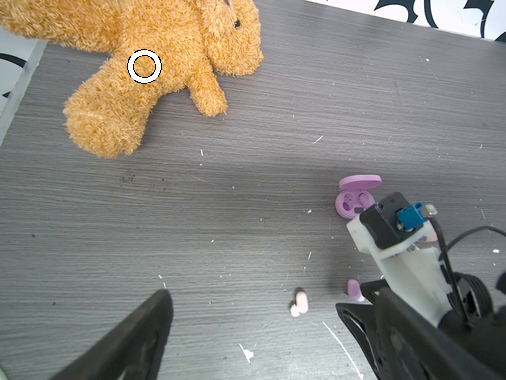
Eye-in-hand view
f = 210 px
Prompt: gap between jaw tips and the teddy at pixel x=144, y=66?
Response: 304 mm, roughly.

